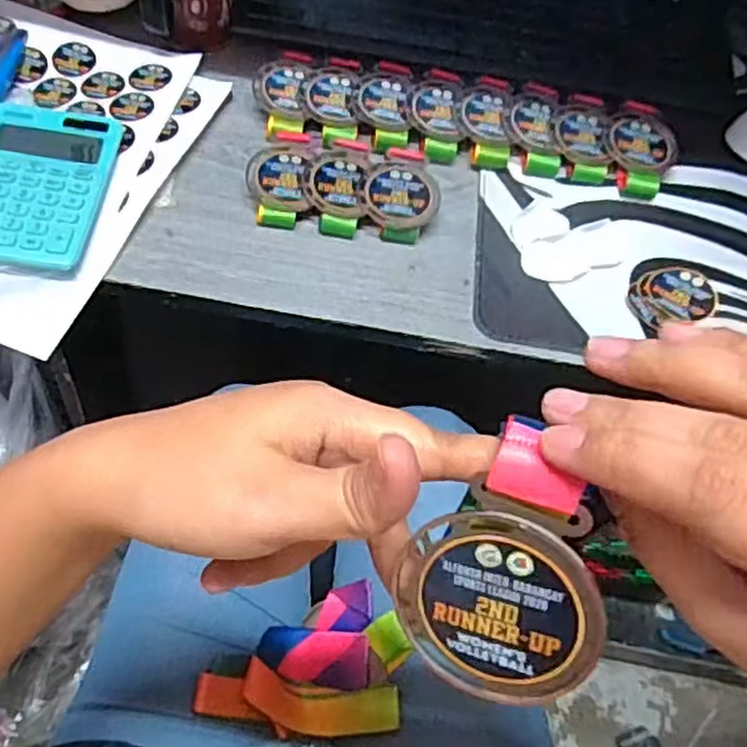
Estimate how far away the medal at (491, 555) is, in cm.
22.3
